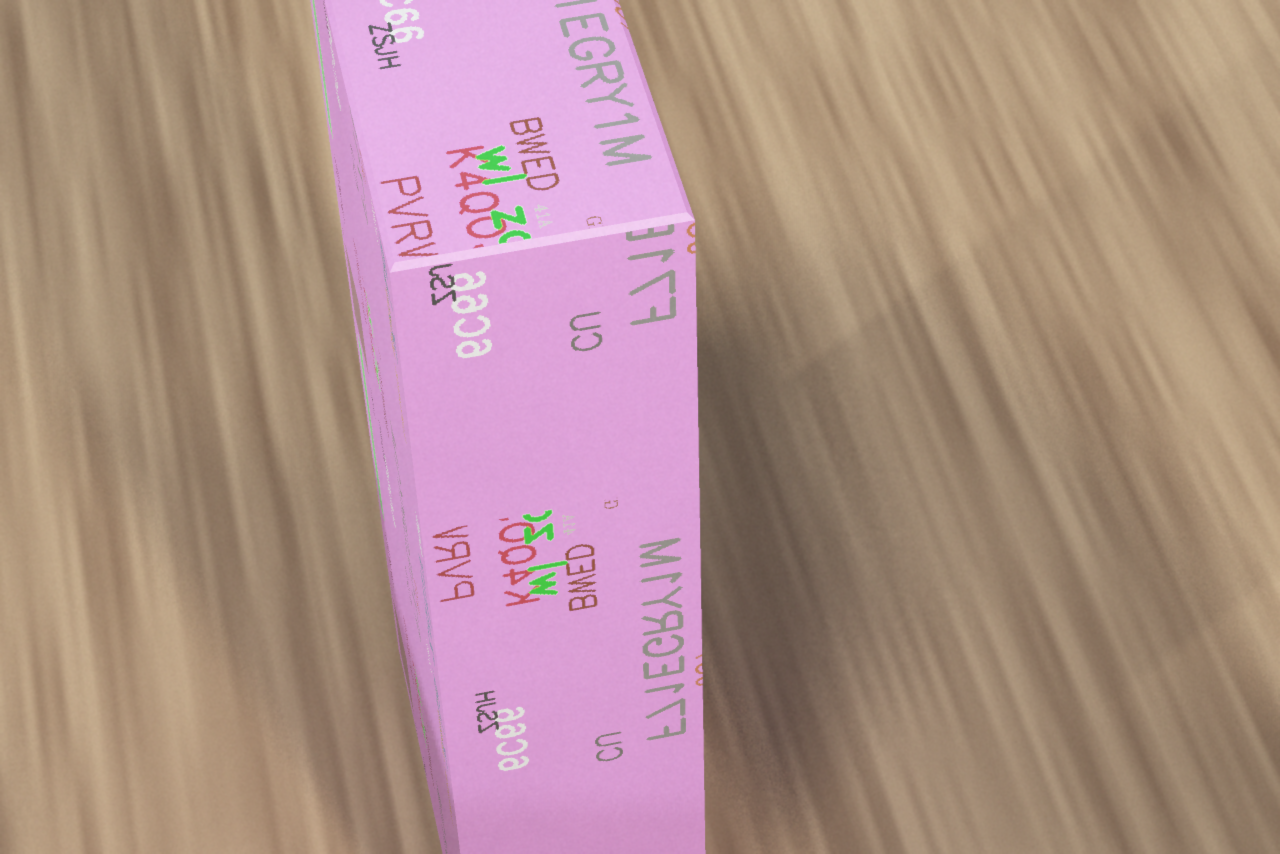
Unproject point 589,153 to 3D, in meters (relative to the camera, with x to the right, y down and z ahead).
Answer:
(-0.006, -0.035, 0.374)

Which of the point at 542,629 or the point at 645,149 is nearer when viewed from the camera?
the point at 645,149

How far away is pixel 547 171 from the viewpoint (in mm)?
372

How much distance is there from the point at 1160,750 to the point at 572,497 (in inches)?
6.82

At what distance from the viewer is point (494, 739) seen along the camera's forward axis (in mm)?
433

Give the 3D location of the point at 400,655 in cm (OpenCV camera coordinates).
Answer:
(-4.4, 4.2, 54.6)

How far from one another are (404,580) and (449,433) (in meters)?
0.093

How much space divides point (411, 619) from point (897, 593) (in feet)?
0.389

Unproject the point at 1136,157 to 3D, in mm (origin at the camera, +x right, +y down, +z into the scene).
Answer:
(107, -58, 638)

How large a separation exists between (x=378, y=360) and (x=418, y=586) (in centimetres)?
3.4

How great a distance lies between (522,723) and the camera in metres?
0.432

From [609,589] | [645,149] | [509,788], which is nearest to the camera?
[645,149]

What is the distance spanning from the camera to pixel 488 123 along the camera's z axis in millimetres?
379

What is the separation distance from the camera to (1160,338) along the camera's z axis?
1.970 ft

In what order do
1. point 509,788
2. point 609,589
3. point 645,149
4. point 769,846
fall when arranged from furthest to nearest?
point 769,846 → point 509,788 → point 609,589 → point 645,149

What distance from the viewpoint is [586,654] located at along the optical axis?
42.4 centimetres

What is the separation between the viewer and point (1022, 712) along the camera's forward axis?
0.536 meters

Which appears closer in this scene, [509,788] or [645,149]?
[645,149]

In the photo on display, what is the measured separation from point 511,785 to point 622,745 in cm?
1.8

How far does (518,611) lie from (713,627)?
14.2 cm

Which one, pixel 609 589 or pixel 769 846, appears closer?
pixel 609 589

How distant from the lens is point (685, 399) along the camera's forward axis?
0.390 meters

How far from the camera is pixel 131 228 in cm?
63.1
